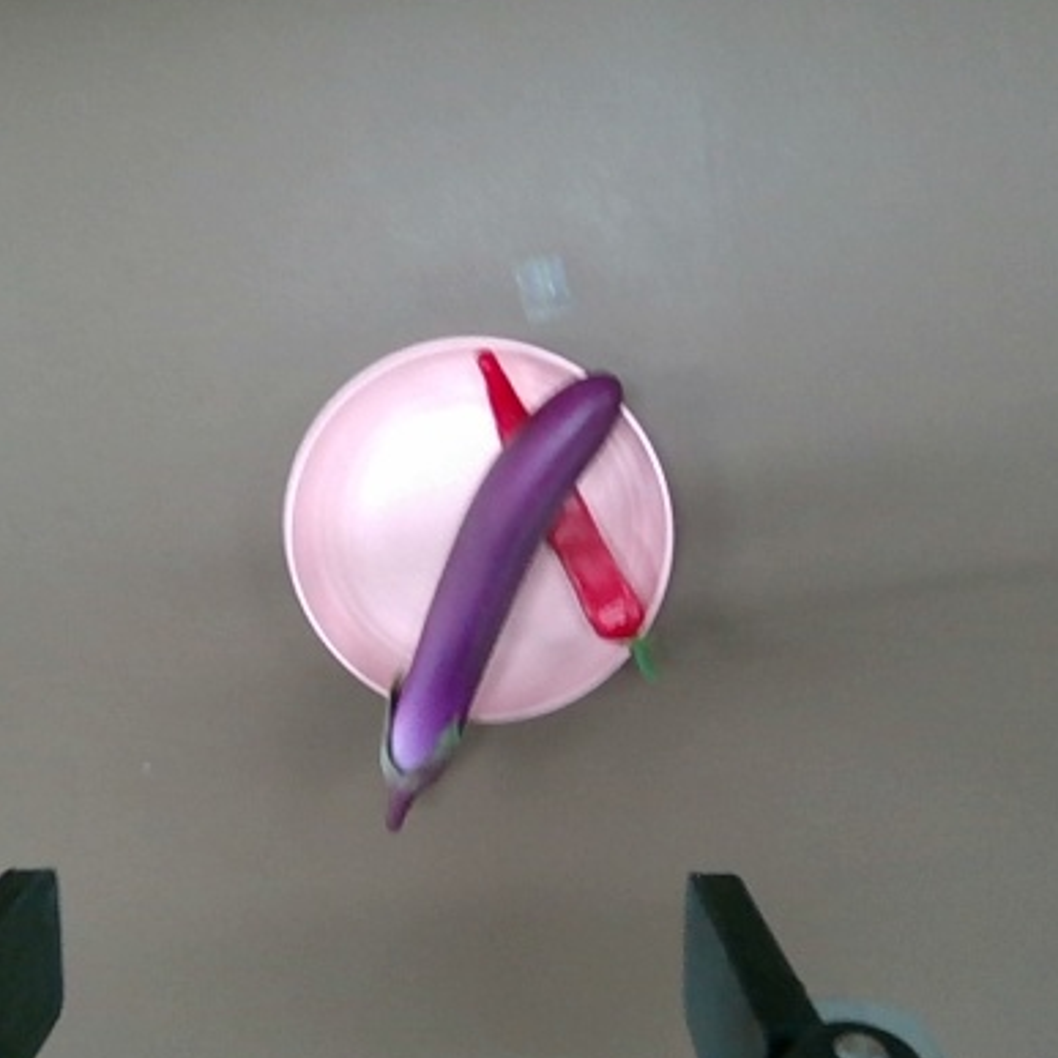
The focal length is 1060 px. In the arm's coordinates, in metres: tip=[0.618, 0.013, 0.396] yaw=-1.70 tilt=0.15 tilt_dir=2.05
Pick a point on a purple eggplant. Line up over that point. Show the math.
Purple eggplant: at (509, 512)
Where the gripper would land: (514, 497)
Error right in the image ~ -0.002 m
Error up in the image ~ -0.007 m
Image right, in the arm's axes = (cos(yaw), sin(yaw)) = (cos(-1.70), sin(-1.70)) = (-0.129, -0.992)
Image up, in the arm's axes = (-sin(yaw), cos(yaw)) = (0.992, -0.129)
Move = error right * image right + error up * image up = -0.002 * (-0.129, -0.992) + (-0.007) * (0.992, -0.129) = (-0.007, 0.003) m
Goal = tip + move = (0.618, 0.013) + (-0.007, 0.003) = (0.611, 0.016) m
Distance to move = sqrt((-0.007)**2 + 0.003**2) = 0.008 m
Already lined up (within 0.02 m)? 0.008 < 0.02, so yes
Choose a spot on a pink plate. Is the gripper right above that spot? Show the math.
Pink plate: at (395, 455)
Where the gripper would land: (514, 497)
Error right in the image ~ -0.065 m
Error up in the image ~ 0.014 m
Image right, in the arm's axes = (cos(yaw), sin(yaw)) = (cos(-1.70), sin(-1.70)) = (-0.129, -0.992)
Image up, in the arm's axes = (-sin(yaw), cos(yaw)) = (0.992, -0.129)
Move = error right * image right + error up * image up = -0.065 * (-0.129, -0.992) + 0.014 * (0.992, -0.129) = (0.022, 0.063) m
Goal = tip + move = (0.618, 0.013) + (0.022, 0.063) = (0.640, 0.076) m
Distance to move = sqrt(0.022**2 + 0.063**2) = 0.067 m
Lined up (within 0.02 m)? 0.067 >= 0.02, so no
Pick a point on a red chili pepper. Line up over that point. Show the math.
Red chili pepper: at (613, 608)
Where the gripper would land: (514, 497)
Error right in the image ~ 0.048 m
Error up in the image ~ -0.058 m
Image right, in the arm's axes = (cos(yaw), sin(yaw)) = (cos(-1.70), sin(-1.70)) = (-0.129, -0.992)
Image up, in the arm's axes = (-sin(yaw), cos(yaw)) = (0.992, -0.129)
Move = error right * image right + error up * image up = 0.048 * (-0.129, -0.992) + (-0.058) * (0.992, -0.129) = (-0.064, -0.040) m
Goal = tip + move = (0.618, 0.013) + (-0.064, -0.040) = (0.554, -0.027) m
Distance to move = sqrt((-0.064)**2 + (-0.040)**2) = 0.075 m
Already lined up (within 0.02 m)? 0.075 >= 0.02, so no
